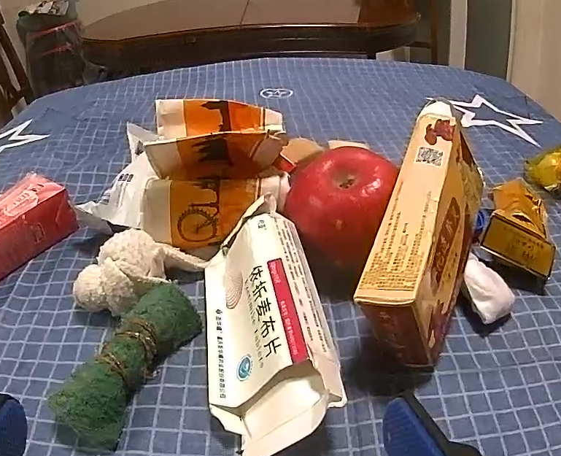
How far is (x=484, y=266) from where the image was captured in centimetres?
26.9

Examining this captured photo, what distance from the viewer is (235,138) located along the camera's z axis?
283mm

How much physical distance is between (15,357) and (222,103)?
0.223 m

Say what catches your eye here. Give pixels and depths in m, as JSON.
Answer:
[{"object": "tall yellow box", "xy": [416, 239], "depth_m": 0.220}, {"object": "small yellow box", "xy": [519, 231], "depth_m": 0.272}, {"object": "white wad", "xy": [485, 290], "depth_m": 0.254}, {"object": "wooden dining table", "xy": [248, 28], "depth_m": 1.014}, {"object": "white medicine box", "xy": [268, 326], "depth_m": 0.209}, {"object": "red apple", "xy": [341, 203], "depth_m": 0.259}]

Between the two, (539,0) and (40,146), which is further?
(539,0)

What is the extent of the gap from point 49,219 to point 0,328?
10.0 centimetres

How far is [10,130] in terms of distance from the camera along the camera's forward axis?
21.49 inches

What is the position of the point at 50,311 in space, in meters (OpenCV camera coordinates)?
(-0.149, 0.053, 0.260)

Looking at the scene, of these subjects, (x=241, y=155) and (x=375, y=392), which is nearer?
(x=375, y=392)

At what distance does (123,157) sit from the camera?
1.398 feet

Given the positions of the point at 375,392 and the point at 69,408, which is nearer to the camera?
the point at 69,408

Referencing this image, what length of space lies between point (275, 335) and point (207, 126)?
0.173 meters

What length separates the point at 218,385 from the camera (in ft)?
0.688

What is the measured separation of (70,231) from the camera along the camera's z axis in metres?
0.330

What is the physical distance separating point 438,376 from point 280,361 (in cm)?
9.6

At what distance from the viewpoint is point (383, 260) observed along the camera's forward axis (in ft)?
0.722

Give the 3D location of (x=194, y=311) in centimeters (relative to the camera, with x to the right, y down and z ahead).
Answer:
(-4.8, 4.7, 24.5)

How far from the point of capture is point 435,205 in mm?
232
